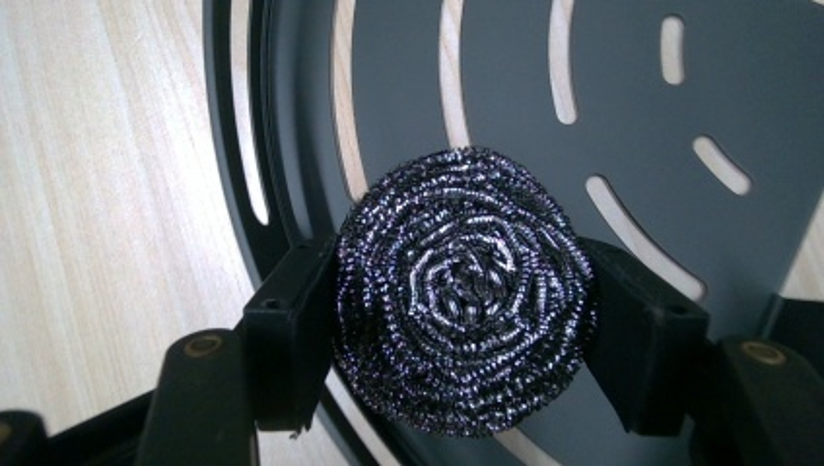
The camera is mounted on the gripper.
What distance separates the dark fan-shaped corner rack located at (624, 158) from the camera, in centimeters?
15.2 centimeters

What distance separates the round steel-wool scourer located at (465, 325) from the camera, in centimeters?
7.2 centimeters

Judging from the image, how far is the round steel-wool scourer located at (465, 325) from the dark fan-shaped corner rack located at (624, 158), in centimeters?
11.4 centimeters

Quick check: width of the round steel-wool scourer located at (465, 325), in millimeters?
47 millimeters

